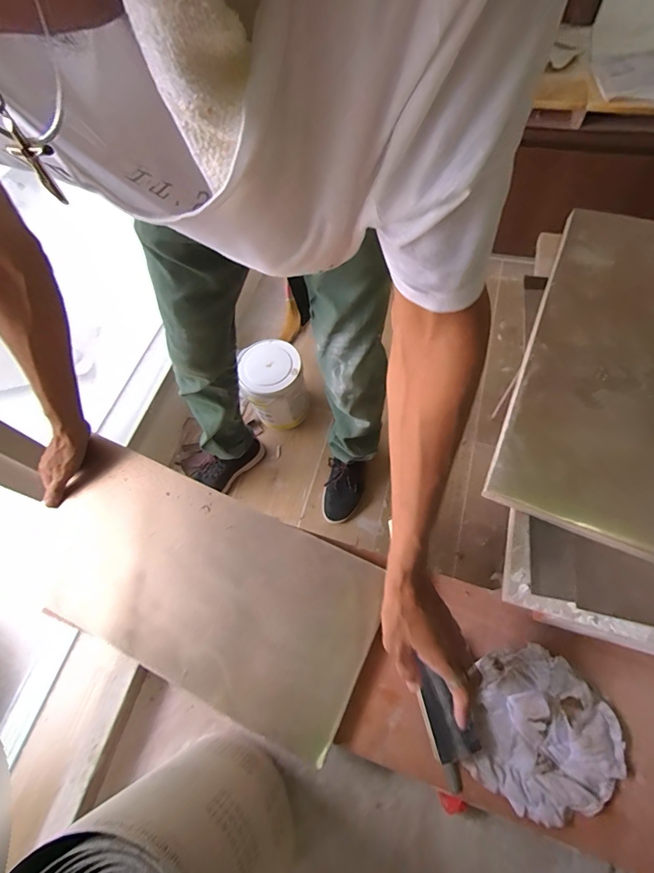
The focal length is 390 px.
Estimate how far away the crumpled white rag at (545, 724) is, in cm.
46.7
